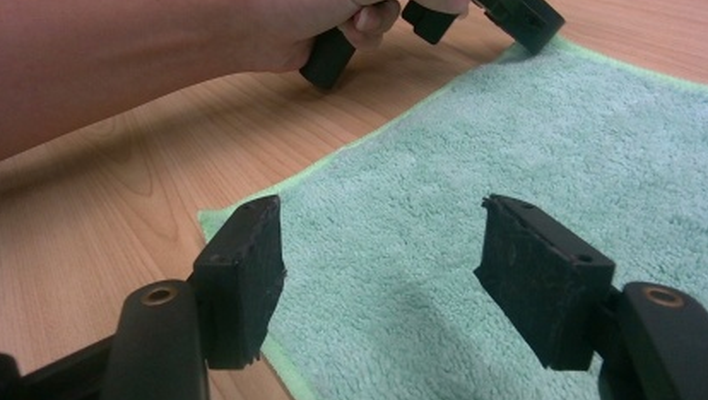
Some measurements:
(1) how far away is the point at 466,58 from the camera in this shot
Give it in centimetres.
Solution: 24.8 centimetres
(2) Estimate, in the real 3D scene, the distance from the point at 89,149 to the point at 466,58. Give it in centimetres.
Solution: 25.1 centimetres
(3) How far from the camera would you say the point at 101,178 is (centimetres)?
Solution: 21.4 centimetres
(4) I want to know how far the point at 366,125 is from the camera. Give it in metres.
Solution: 0.215 metres
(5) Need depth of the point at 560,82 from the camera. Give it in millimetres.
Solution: 220 millimetres
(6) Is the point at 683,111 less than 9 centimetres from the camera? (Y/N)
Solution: N
